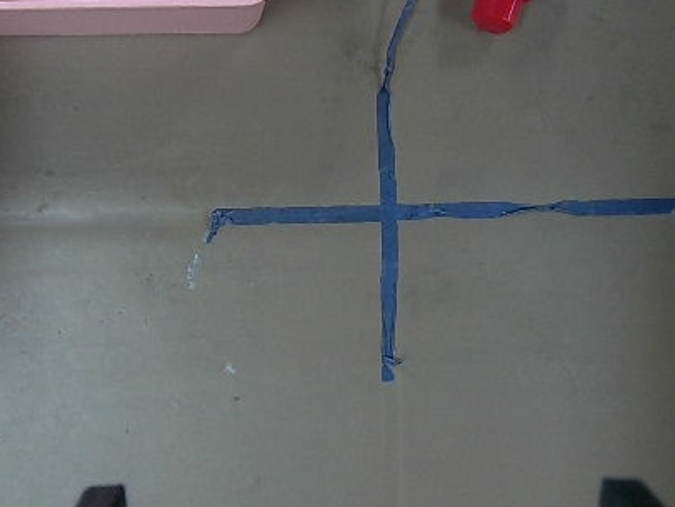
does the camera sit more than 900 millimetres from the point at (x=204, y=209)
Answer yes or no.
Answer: no
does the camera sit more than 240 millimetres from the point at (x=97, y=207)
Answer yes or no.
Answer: yes
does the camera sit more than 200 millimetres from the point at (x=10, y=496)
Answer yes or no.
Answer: yes
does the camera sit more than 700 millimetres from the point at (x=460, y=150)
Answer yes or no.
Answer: no
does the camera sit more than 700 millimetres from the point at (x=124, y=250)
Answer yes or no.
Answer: no
